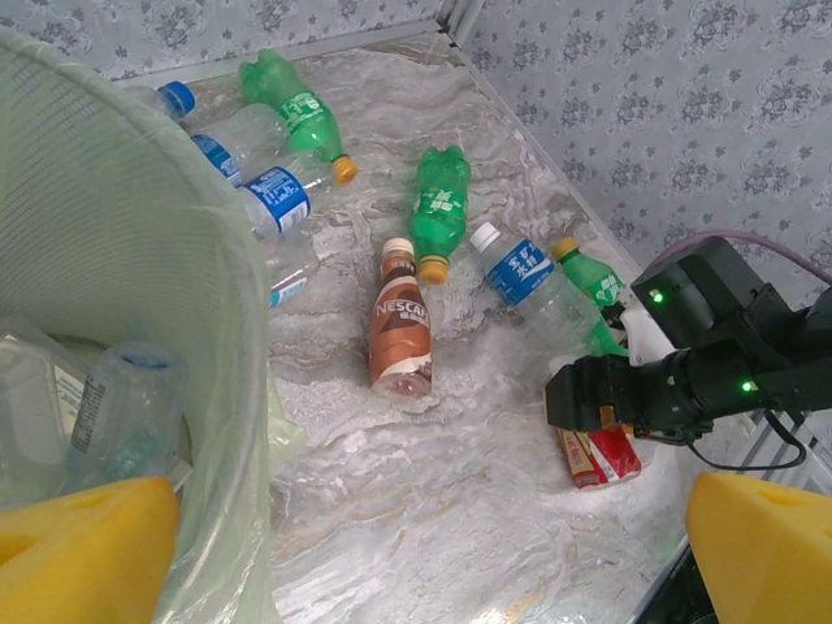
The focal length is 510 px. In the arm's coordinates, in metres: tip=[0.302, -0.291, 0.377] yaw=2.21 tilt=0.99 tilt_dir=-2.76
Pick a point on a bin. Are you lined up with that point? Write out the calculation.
Bin: pixel (128, 241)
Spot straight below the gripper: (258, 567)
Error right in the image ≈ -0.100 m
Error up in the image ≈ 0.133 m
Image right, in the arm's axes = (cos(yaw), sin(yaw)) = (cos(2.21), sin(2.21)) = (-0.597, 0.803)
Image up, in the arm's axes = (-sin(yaw), cos(yaw)) = (-0.803, -0.597)
Move = error right × image right + error up × image up = -0.100 × (-0.597, 0.803) + 0.133 × (-0.803, -0.597) = (-0.047, -0.160) m
New position = tip + move = (0.302, -0.291) + (-0.047, -0.160) = (0.255, -0.451) m
Distance to move = √((-0.047)² + (-0.160)²) = 0.167 m
Lined up (within 0.02 m)? 0.167 ≥ 0.02, so no
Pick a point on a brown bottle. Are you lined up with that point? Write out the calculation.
Brown bottle: pixel (399, 325)
Spot straight below the gripper: (258, 567)
Error right in the image ≈ 0.087 m
Error up in the image ≈ 0.192 m
Image right, in the arm's axes = (cos(yaw), sin(yaw)) = (cos(2.21), sin(2.21)) = (-0.597, 0.803)
Image up, in the arm's axes = (-sin(yaw), cos(yaw)) = (-0.803, -0.597)
Move = error right × image right + error up × image up = 0.087 × (-0.597, 0.803) + 0.192 × (-0.803, -0.597) = (-0.206, -0.045) m
New position = tip + move = (0.302, -0.291) + (-0.206, -0.045) = (0.096, -0.336) m
Distance to move = √((-0.206)² + (-0.045)²) = 0.211 m
Lined up (within 0.02 m)? 0.211 ≥ 0.02, so no
